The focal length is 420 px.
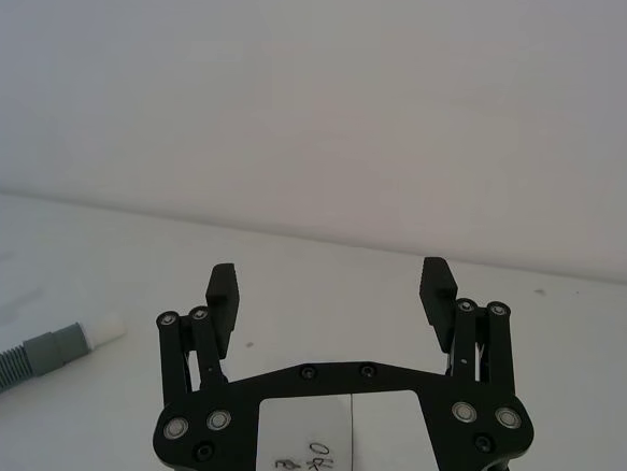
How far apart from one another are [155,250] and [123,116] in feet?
0.47

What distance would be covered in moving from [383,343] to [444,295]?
17.5 centimetres

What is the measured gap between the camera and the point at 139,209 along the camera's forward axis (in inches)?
19.02

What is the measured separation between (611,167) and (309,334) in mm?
296

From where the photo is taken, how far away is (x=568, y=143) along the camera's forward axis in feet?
1.17

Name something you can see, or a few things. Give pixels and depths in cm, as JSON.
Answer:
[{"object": "grey corrugated hose", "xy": [31, 354], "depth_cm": 28.2}]

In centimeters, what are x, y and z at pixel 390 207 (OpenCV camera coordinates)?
(7.7, -2.8, 41.9)

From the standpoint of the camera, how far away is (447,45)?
0.33 m

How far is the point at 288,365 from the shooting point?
0.30 metres

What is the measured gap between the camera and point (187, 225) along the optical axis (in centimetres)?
45.4

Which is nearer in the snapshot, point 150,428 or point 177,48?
point 150,428

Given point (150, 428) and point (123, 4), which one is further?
point (123, 4)

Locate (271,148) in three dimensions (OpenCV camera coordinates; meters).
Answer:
(-0.041, -0.085, 0.414)

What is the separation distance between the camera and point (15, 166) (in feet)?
1.59

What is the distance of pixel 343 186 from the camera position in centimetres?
42.0

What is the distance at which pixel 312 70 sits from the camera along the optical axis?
0.36m

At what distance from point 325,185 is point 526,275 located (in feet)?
0.70
